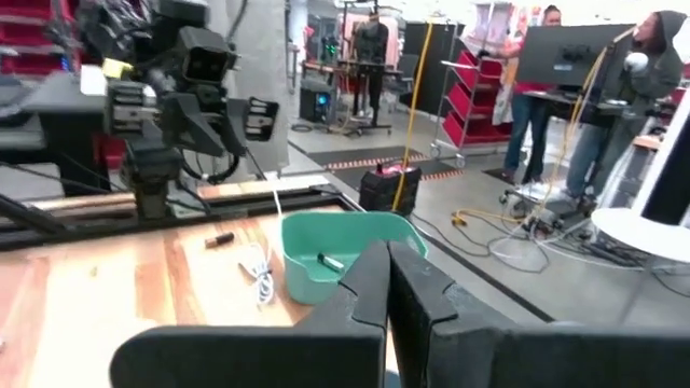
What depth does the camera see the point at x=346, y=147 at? The depth of the point at x=346, y=147 is 4.39 m.
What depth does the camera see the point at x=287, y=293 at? The depth of the point at x=287, y=293 is 0.50 m.
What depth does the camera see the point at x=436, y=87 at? The depth of the point at x=436, y=87 is 4.73 m.
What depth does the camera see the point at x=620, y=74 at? The depth of the point at x=620, y=74 is 2.44 m.
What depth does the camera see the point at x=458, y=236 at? The depth of the point at x=458, y=236 is 2.58 m.
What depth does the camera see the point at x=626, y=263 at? The depth of the point at x=626, y=263 is 2.44 m.
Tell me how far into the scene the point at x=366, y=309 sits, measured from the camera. The point at x=366, y=309 appears at a camera distance of 0.06 m.
